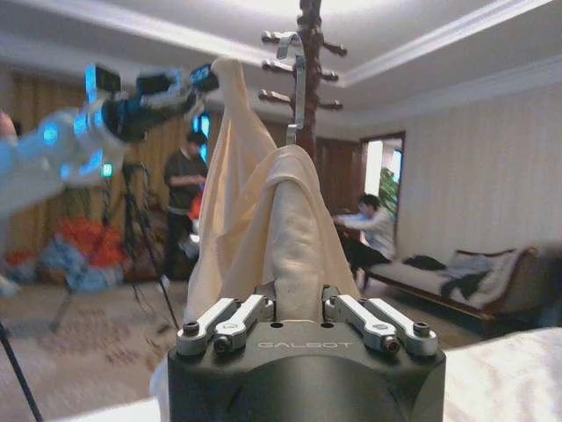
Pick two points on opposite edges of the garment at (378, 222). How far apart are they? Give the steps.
True span ≈ 40.3 cm
Edge pixels: (365, 238), (388, 211)
Span in the image = √((388 - 365)² + (238 - 211)²) = 35 px
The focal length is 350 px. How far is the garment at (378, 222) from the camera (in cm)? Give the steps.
Depth = focal length × true span / span in the image = 350 × 40.3 / 35 = 403.0 cm
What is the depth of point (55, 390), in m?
1.689
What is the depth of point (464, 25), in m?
2.800
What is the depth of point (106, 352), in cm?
213.5
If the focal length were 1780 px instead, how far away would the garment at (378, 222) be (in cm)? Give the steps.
Depth = focal length × true span / span in the image = 1780 × 40.3 / 35 = 2049.5 cm
